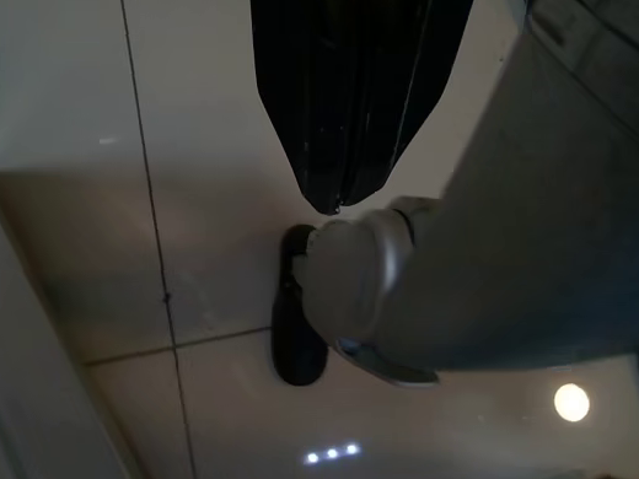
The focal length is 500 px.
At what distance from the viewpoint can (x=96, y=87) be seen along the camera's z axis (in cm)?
59.4

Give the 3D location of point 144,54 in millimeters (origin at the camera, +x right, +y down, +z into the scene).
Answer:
(-213, -225, 597)

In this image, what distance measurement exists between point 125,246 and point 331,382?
29.0cm

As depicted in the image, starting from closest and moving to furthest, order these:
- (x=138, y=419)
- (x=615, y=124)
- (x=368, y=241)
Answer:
(x=615, y=124) < (x=368, y=241) < (x=138, y=419)

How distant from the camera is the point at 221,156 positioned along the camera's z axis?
59.1 cm

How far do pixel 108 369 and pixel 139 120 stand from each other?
0.966 feet

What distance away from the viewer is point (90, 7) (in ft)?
1.984

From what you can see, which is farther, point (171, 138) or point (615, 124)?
point (171, 138)

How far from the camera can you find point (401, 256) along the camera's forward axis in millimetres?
238

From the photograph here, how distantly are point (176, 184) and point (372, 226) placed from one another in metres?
0.389

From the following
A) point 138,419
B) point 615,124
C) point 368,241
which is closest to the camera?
point 615,124

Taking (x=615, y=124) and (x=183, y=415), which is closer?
(x=615, y=124)

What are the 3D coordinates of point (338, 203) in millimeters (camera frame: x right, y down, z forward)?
(4, -7, 97)

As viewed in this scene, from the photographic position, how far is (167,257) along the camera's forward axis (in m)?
0.585

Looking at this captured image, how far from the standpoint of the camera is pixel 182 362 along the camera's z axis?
0.555 m

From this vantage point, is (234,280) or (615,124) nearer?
(615,124)

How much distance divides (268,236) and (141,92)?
0.760 ft

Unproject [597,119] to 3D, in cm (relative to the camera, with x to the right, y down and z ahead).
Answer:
(4.1, -1.8, 7.5)

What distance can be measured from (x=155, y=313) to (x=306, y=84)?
21.85 inches

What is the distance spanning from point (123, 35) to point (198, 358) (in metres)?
0.400

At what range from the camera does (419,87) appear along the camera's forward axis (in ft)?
0.244

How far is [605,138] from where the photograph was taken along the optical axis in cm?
7.6

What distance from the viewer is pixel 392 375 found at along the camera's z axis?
259 mm
